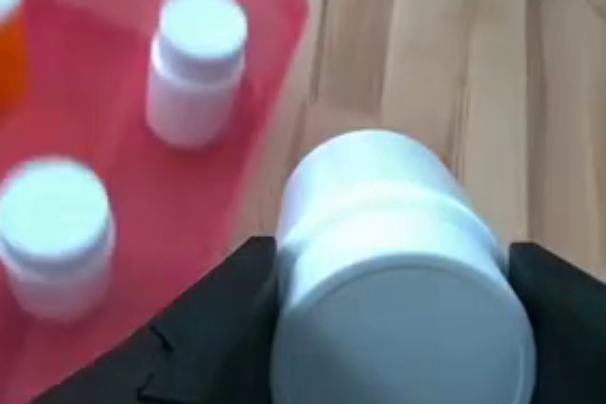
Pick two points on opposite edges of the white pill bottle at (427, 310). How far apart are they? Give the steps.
Real span: about 3.2 cm
Opposite edges: (280, 310), (523, 310)
Span in pixels = 523 - 280 = 243 px
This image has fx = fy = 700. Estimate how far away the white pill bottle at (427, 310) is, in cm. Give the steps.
Depth = focal length * real span / span in pixels = 700 * 3.2 / 243 = 9.2 cm
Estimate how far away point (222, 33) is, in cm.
27.9
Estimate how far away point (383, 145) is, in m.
0.139
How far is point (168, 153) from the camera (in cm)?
32.8
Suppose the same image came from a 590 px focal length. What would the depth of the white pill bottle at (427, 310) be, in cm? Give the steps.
Depth = focal length * real span / span in pixels = 590 * 3.2 / 243 = 7.8 cm
